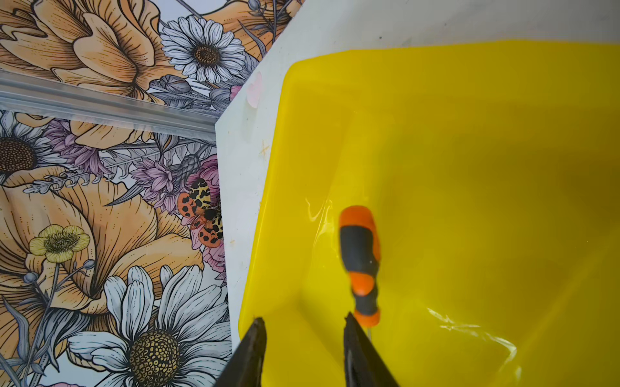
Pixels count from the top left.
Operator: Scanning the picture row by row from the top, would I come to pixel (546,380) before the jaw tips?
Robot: Nope
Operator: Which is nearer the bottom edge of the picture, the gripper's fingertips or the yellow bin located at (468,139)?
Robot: The gripper's fingertips
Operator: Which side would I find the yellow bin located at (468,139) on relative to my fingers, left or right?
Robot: right
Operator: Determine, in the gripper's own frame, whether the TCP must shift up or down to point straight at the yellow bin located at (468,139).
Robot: up
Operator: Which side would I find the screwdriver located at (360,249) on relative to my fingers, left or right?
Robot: right
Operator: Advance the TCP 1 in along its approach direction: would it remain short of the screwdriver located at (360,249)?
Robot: Yep
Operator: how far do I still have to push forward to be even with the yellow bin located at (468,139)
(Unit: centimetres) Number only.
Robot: 7.0
